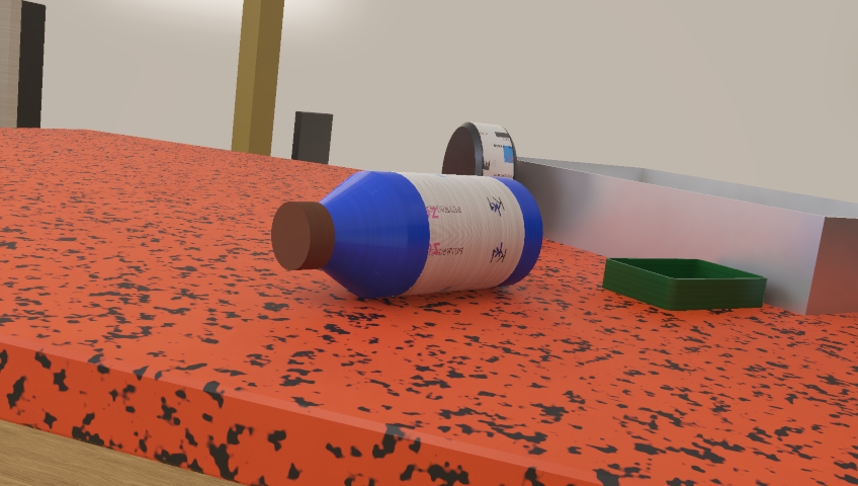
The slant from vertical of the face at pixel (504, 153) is 32°.
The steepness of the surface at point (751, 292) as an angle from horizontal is 90°.
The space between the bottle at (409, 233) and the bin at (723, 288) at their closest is 6.8 centimetres.
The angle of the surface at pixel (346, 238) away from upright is 5°.
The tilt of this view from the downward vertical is 81°.
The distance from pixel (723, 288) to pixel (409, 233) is 20.4 centimetres.
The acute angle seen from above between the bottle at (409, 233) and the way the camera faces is 46°.
